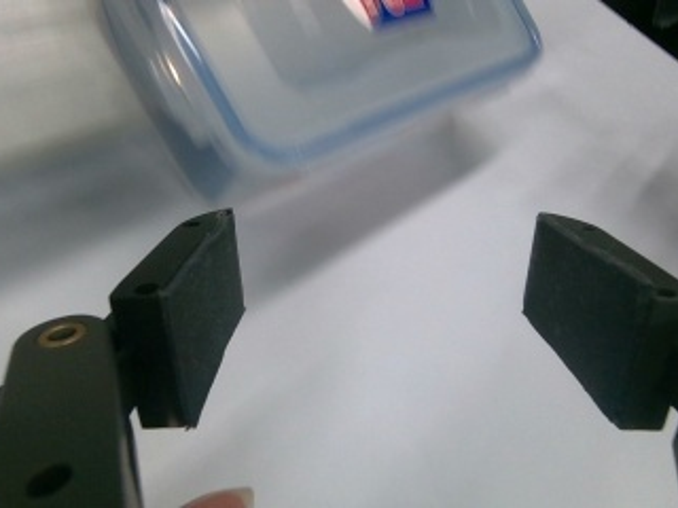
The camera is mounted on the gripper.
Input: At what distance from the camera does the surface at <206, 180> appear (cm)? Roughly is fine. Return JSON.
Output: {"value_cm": 21}
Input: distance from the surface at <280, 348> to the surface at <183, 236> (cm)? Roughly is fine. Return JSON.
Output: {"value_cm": 10}
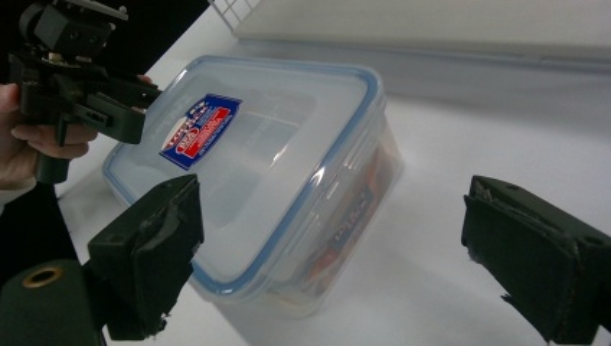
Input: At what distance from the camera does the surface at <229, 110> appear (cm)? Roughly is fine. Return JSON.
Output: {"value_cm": 19}
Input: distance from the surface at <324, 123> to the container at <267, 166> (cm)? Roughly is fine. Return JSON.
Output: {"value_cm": 3}
